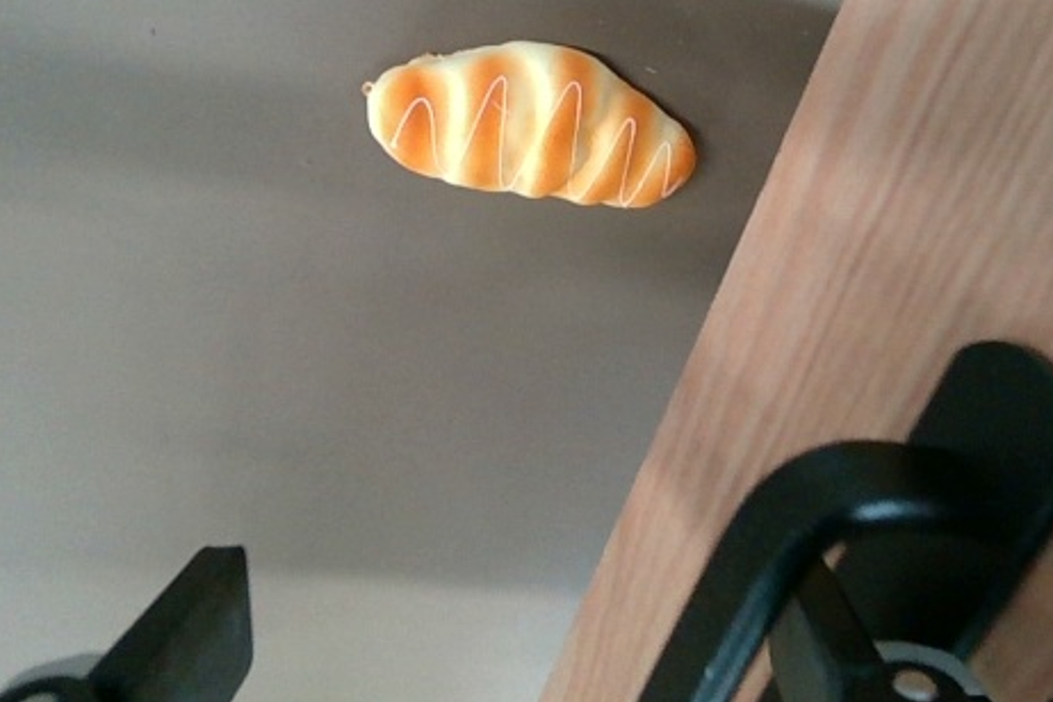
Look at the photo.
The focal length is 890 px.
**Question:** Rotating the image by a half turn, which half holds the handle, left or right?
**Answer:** left

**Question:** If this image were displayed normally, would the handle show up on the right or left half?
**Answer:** right

